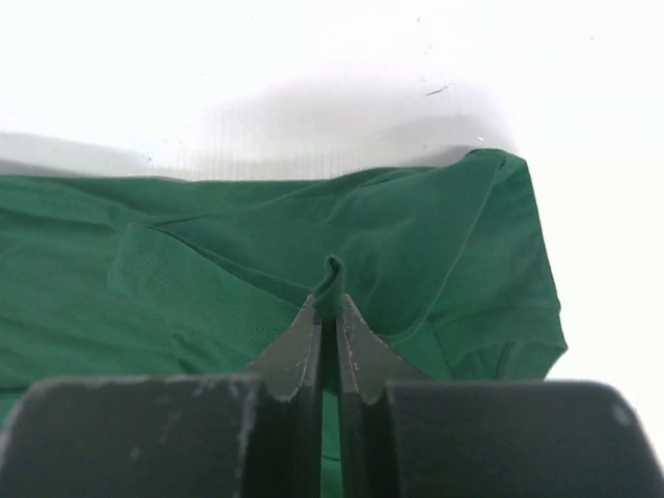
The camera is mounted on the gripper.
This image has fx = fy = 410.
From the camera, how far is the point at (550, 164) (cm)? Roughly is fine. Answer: 26 centimetres
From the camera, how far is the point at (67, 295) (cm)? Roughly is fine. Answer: 30 centimetres
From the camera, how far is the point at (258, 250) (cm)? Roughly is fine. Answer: 27 centimetres
